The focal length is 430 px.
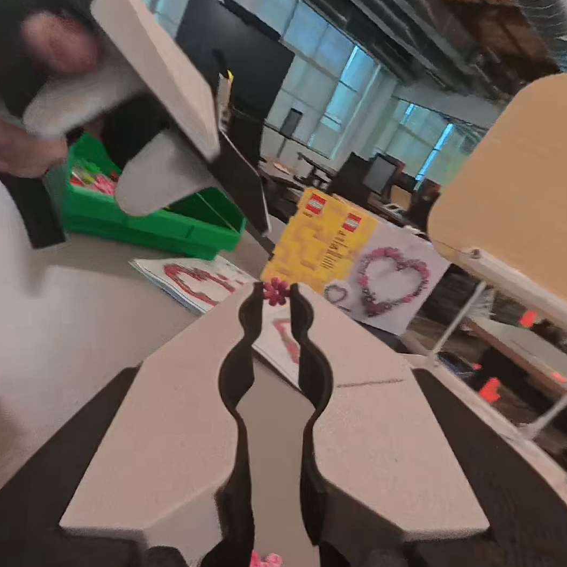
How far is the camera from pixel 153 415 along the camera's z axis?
0.266ft

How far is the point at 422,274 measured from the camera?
2.061 feet

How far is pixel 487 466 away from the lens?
2.79 inches

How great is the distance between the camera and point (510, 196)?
0.498 metres

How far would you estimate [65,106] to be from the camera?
154mm

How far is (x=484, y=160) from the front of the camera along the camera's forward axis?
0.518m

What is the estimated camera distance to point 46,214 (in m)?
0.239

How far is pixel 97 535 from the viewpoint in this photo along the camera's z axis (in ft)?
0.196

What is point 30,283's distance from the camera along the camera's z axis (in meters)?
0.336
